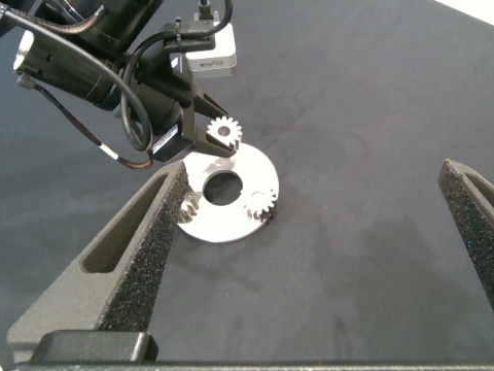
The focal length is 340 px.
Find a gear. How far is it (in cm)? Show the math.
Position in the image: (223, 129)
Edge pixels: (211, 121), (241, 139)
Apparent span = √((241 - 211)² + (139 - 121)²) = 35 px
Physical span ≈ 3.7 cm
Depth = focal length · physical span / apparent span = 340 · 3.7 / 35 = 35.9 cm
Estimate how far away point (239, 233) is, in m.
0.388
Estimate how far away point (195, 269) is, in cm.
37.6
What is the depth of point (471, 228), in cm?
10.2
